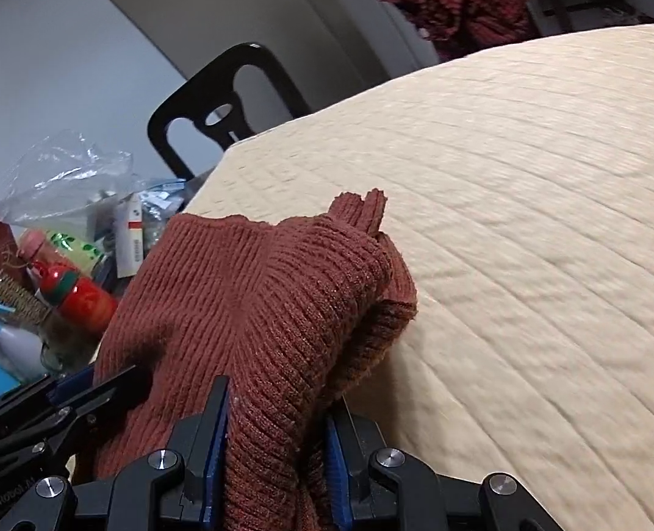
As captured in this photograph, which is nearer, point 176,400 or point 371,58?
point 176,400

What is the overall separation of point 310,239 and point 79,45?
47.86 inches

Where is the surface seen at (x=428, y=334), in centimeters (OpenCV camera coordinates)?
(5.4, 3.5, 19.1)

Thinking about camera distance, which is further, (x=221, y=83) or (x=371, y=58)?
(x=371, y=58)

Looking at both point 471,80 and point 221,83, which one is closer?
point 471,80

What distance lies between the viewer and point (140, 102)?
1001 millimetres

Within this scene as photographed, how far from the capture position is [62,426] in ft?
0.394

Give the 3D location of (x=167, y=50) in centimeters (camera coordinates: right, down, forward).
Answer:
(-50.5, -74.4, 103.8)

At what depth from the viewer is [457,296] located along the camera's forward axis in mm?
197

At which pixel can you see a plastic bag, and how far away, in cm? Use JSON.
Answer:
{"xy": [65, 184], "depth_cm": 44.7}

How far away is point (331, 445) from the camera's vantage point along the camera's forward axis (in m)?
0.083

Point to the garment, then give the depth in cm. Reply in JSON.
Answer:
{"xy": [274, 298], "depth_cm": 10.7}

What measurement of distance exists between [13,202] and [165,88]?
2.734 ft

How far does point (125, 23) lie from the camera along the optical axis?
0.933 meters

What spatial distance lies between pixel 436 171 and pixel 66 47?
1.148 metres

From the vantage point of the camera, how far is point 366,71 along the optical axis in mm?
957

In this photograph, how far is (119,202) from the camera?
0.552 m

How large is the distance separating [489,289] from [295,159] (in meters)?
0.347

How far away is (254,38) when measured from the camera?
96.0cm
